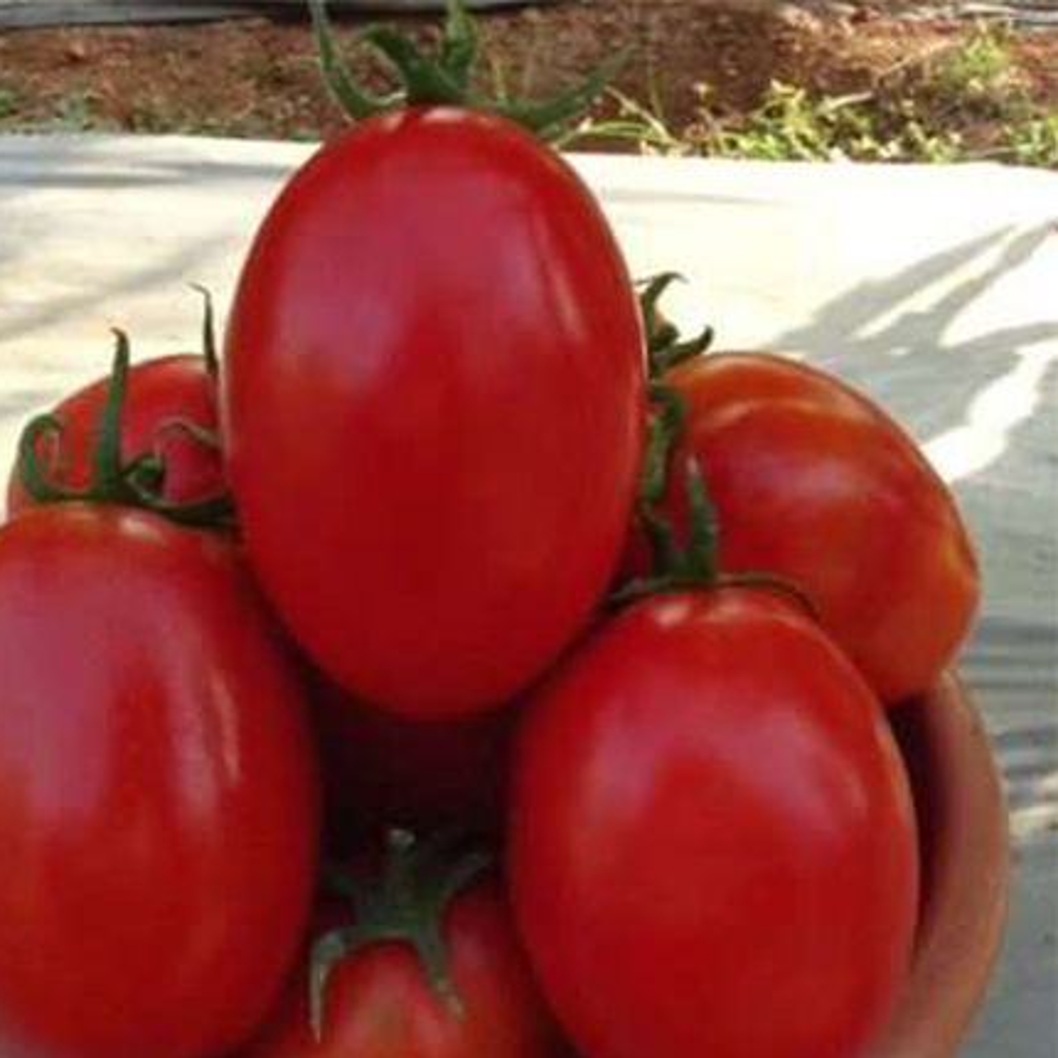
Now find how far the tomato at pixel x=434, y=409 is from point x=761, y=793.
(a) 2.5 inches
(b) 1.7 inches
a
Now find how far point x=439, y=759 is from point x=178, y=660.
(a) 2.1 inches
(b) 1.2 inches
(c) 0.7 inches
a
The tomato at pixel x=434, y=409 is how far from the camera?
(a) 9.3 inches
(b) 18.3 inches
b
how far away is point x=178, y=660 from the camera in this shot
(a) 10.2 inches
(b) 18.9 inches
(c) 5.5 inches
b
